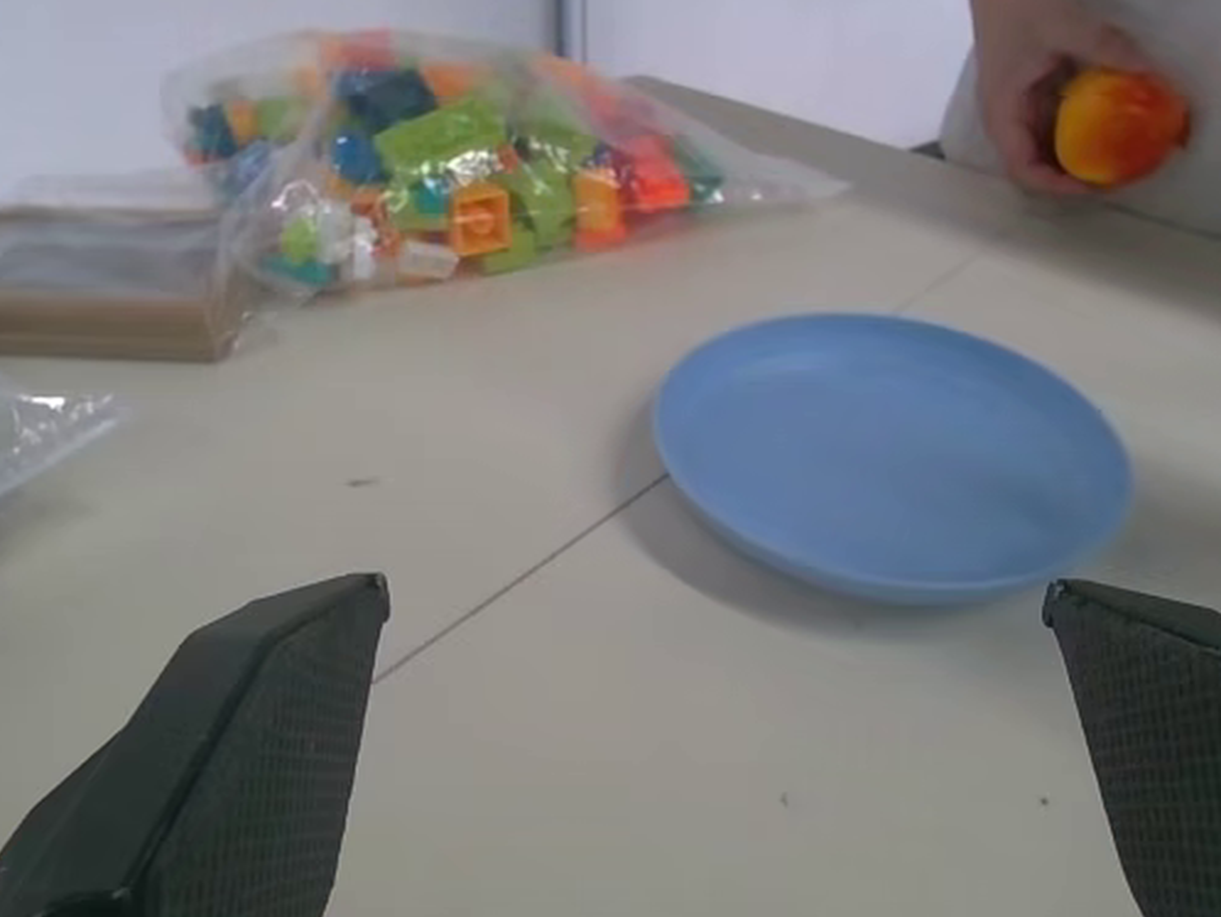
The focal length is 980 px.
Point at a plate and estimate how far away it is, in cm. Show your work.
Pixel: (920, 454)
Endpoints: (655, 420), (1129, 499)
Span in pixels = √((1129 − 655)² + (499 − 420)²) = 481 px
Actual span ≈ 18.9 cm
Distance = focal length × actual span ÷ span in pixels = 980 × 18.9 ÷ 481 = 38.5 cm
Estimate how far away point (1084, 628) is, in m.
0.10
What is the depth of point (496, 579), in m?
0.37
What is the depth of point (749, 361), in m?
0.47
